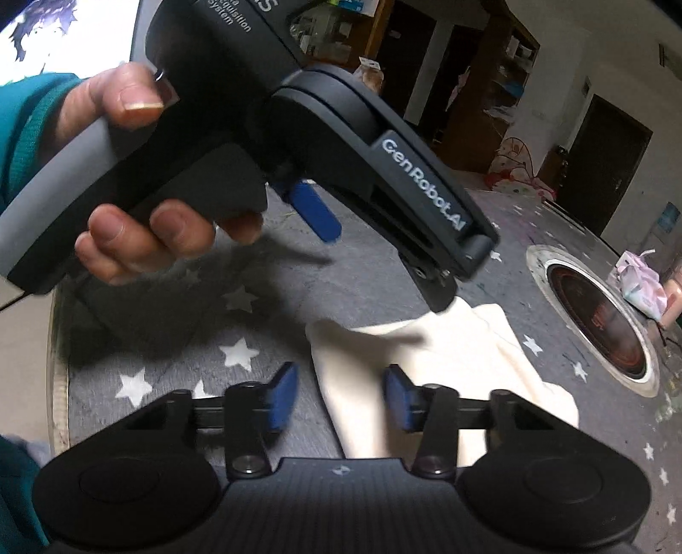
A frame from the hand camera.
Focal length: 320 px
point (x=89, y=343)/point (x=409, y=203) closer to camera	Point (x=409, y=203)
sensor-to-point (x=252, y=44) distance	63 mm
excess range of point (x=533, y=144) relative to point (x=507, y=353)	2970 mm
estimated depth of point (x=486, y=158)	3504 mm
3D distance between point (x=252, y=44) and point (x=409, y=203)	63 mm
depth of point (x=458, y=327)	205 mm
